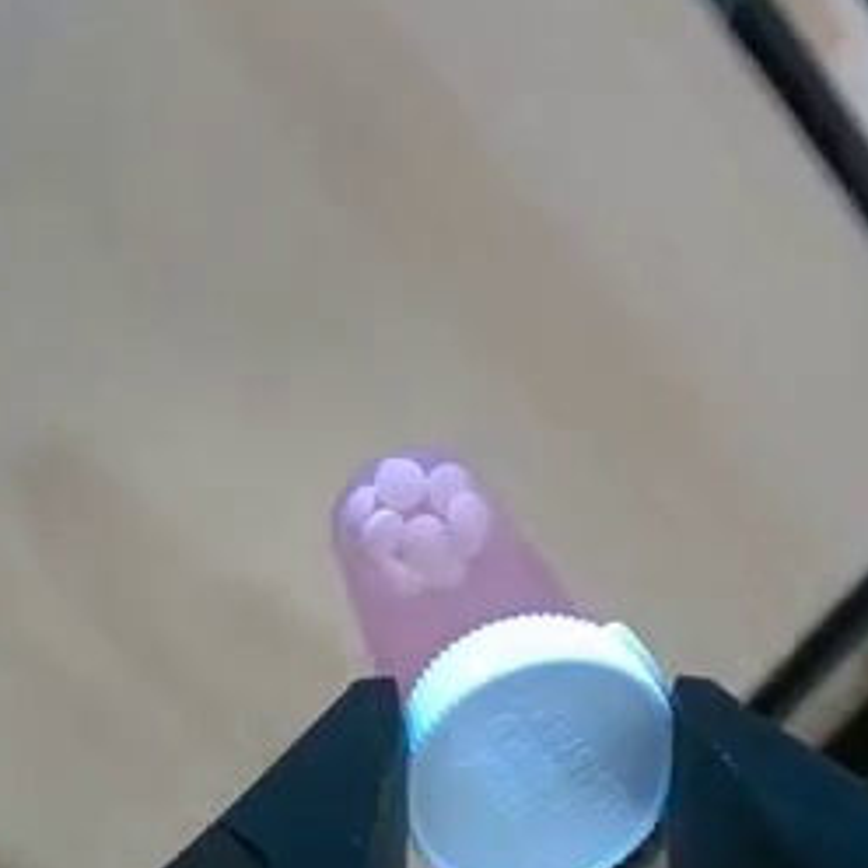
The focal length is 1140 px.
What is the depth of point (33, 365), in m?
0.180
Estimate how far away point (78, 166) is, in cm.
17.3
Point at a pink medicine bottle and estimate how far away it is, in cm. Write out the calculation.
Location: (533, 680)
Endpoints: (406, 693), (629, 632)
Apparent size = √((629 − 406)² + (693 − 632)²) = 231 px
Physical size ≈ 2.0 cm
Distance from the camera = focal length × physical size ÷ apparent size = 1140 × 2.0 ÷ 231 = 9.9 cm
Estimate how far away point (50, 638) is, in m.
0.196
